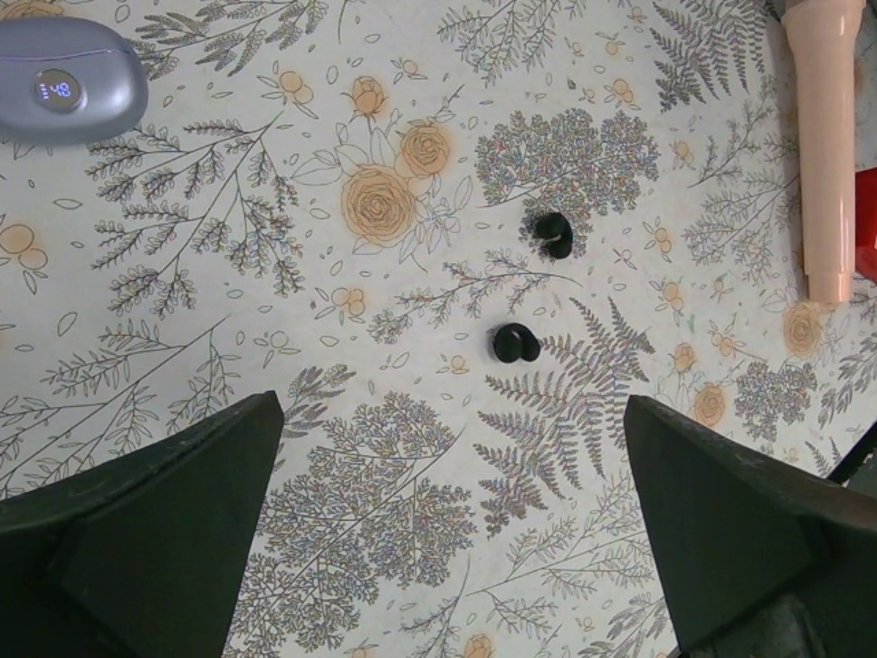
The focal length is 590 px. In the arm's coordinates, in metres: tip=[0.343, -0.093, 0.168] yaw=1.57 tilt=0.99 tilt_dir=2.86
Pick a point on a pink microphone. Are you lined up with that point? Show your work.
Pink microphone: at (824, 137)
Going straight down, the gripper lands at: (330, 390)
Error right in the picture: about 0.332 m
Error up in the picture: about 0.169 m
Picture right, in the arm's axes = (cos(yaw), sin(yaw)) = (cos(1.57), sin(1.57)) = (0.001, 1.000)
Picture up, in the arm's axes = (-sin(yaw), cos(yaw)) = (-1.000, 0.001)
Move = error right * picture right + error up * picture up = 0.332 * (0.001, 1.000) + 0.169 * (-1.000, 0.001) = (-0.169, 0.332) m
Target = tip + move = (0.343, -0.093) + (-0.169, 0.332) = (0.174, 0.239) m
Length of the move = sqrt((-0.169)^2 + 0.332^2) = 0.373 m
Lined up (within 0.02 m)? 0.373 >= 0.02, so no
